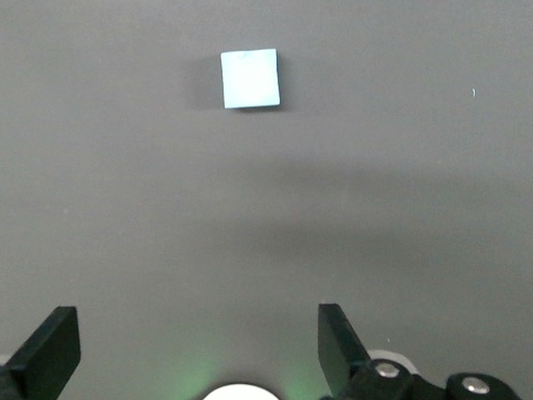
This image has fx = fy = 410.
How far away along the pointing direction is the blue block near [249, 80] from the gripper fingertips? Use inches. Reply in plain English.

Approx. 11.9 inches.

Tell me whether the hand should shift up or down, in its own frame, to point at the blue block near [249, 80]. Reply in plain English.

The gripper should go up.

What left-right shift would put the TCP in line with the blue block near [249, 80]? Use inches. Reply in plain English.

That's 1.4 inches right.

